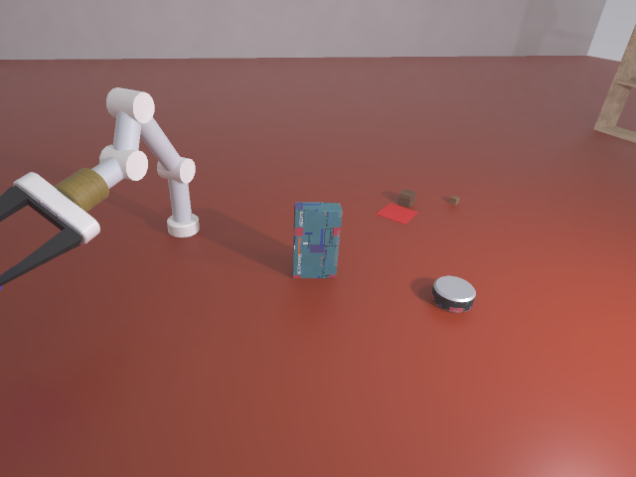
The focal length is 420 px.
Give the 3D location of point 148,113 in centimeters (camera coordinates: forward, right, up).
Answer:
(81.3, -32.5, 23.9)

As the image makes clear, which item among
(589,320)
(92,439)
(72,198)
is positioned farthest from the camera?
(589,320)

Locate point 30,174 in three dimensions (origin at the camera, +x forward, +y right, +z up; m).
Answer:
(0.691, -0.468, 0.104)

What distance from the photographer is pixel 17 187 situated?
68.1cm

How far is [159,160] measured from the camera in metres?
0.923

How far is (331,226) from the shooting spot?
2.827 ft

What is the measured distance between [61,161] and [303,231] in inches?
39.44

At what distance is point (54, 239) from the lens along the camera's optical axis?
67.1 centimetres

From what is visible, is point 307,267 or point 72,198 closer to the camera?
point 72,198

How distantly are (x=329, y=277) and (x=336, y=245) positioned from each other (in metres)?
0.083

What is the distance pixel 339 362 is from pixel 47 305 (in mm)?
562

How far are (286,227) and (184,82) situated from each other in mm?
1774

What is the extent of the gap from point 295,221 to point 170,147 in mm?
322

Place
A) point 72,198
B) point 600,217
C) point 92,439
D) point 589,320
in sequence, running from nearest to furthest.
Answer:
point 92,439
point 72,198
point 589,320
point 600,217

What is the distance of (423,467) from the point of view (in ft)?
1.889

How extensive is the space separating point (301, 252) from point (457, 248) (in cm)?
42.5

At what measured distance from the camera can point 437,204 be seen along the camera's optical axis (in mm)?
1283

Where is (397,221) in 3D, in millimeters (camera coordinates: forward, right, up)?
(1170, 221, 48)

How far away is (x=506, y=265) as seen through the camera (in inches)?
39.94

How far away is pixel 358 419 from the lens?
2.076 ft

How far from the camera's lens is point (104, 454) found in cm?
56.5

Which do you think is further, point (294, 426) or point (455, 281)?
point (455, 281)
